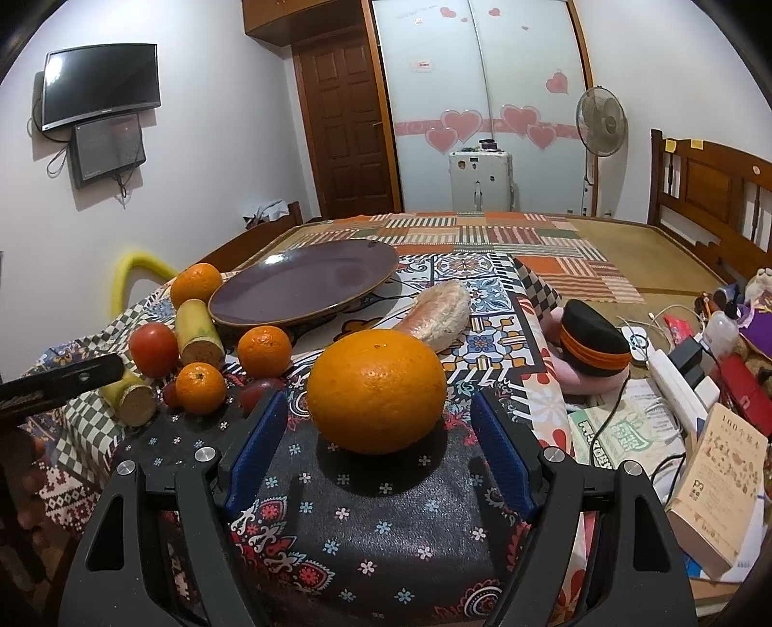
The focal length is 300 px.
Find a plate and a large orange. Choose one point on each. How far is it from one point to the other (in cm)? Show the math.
Plate: at (312, 281), depth ≈ 30.3 cm
Large orange: at (376, 386), depth ≈ 11.1 cm
Gap across the image ≈ 9.3 cm
Depth gap = 30.3 - 11.1 = 19.2 cm
Distance = √(gap across the image² + depth gap²) = √(9.3² + 19.2²) = 21.3 cm
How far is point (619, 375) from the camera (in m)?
0.299
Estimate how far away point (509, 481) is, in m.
0.069
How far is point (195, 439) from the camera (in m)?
0.146
